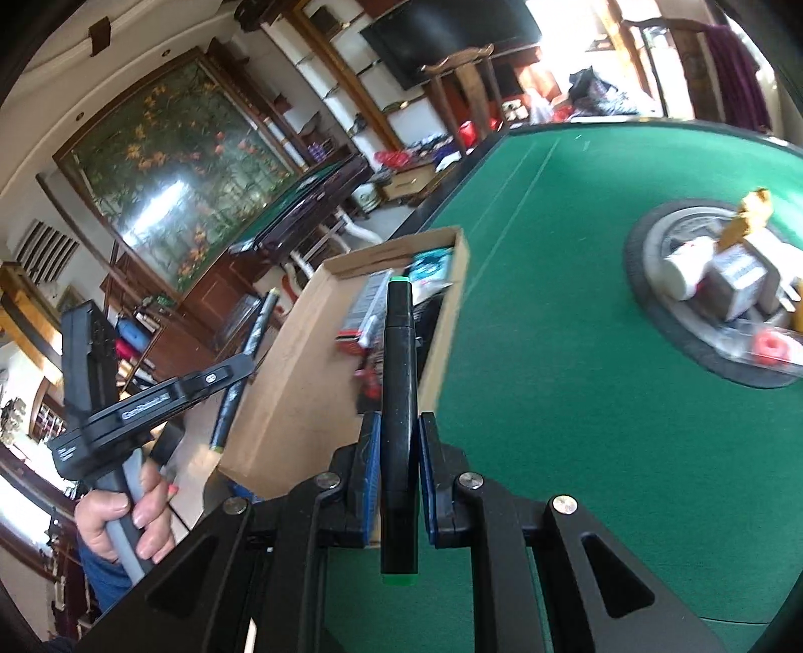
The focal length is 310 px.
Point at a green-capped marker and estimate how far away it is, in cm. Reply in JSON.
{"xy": [399, 402], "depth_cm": 12.4}
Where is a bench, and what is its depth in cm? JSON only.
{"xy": [577, 402], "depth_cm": 17.7}
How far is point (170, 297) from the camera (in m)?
2.281
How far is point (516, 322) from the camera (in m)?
0.247
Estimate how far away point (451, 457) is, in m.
0.094
